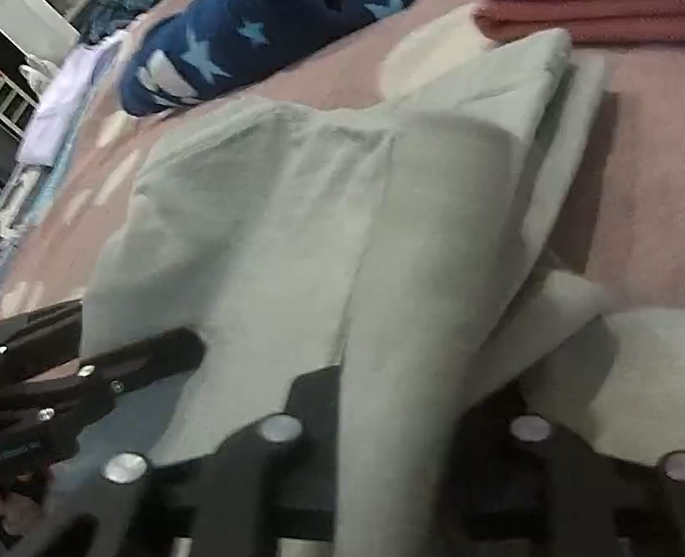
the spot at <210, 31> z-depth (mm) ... 374
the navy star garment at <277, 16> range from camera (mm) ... 319
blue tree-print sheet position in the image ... No blue tree-print sheet in this image
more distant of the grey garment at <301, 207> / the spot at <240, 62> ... spot at <240, 62>
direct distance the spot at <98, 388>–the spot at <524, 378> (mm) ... 154
